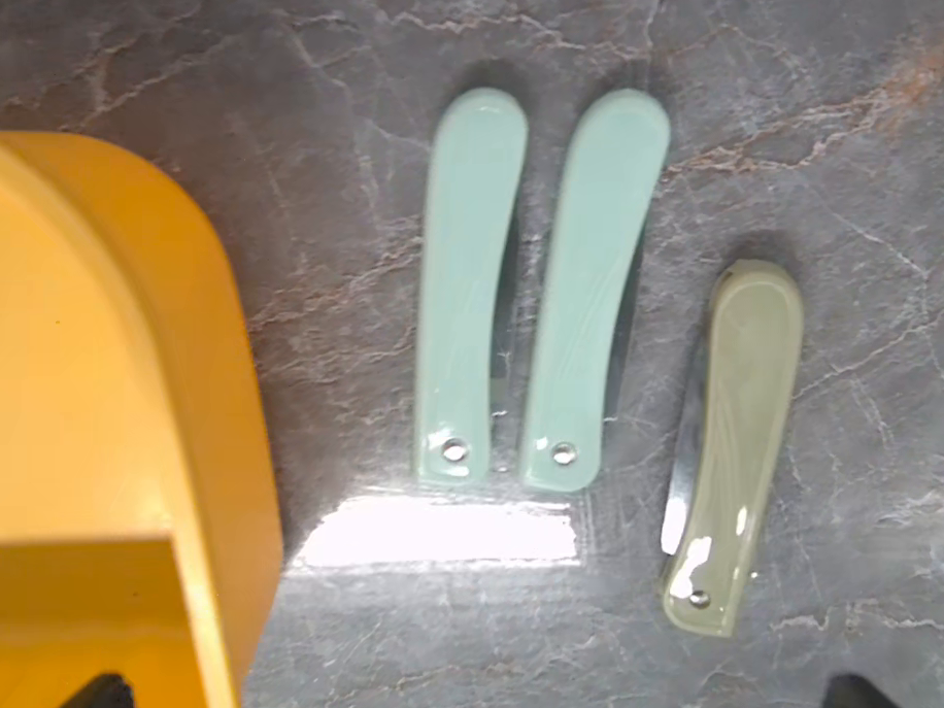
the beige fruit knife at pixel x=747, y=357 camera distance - 17.3 centimetres
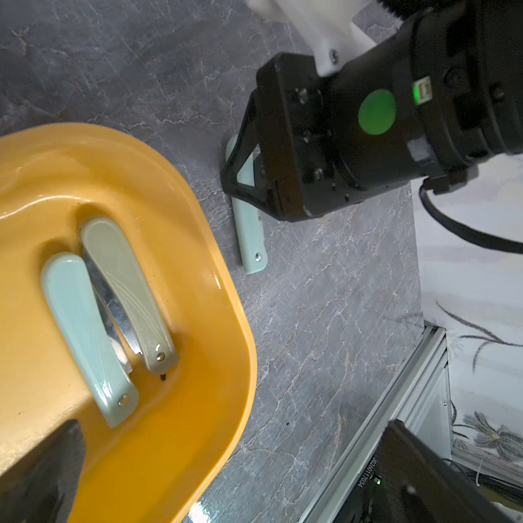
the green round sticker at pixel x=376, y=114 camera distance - 11.8 centimetres
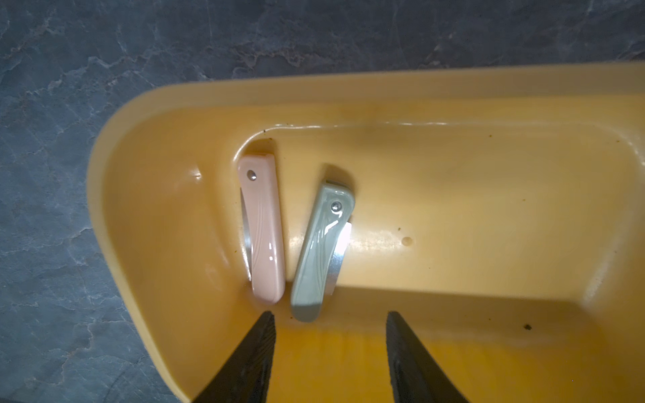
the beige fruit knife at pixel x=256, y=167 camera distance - 12.8 centimetres
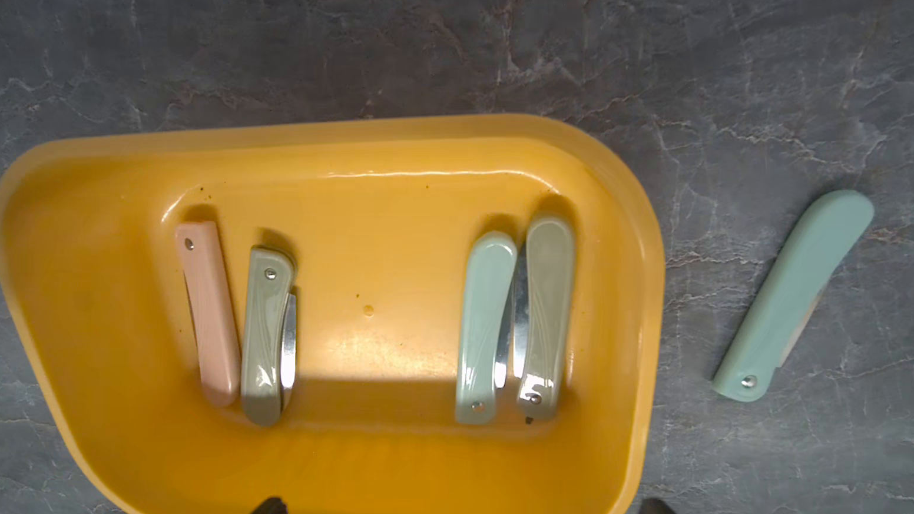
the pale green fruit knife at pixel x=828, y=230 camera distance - 16.8 centimetres
